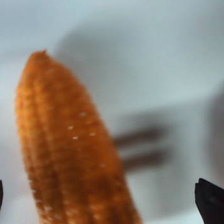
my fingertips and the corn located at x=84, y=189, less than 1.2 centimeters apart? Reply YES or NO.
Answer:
NO
